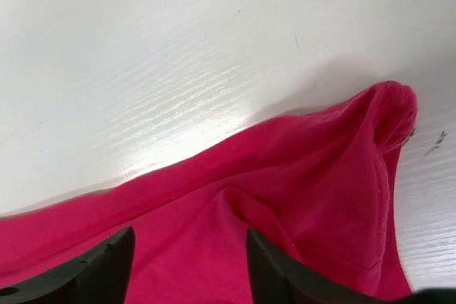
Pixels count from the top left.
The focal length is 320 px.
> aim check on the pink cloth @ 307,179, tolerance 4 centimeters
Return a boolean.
false
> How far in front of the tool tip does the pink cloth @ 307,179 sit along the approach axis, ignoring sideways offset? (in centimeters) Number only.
3.0
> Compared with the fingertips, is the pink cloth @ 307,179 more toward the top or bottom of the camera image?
top
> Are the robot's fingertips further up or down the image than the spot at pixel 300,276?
up
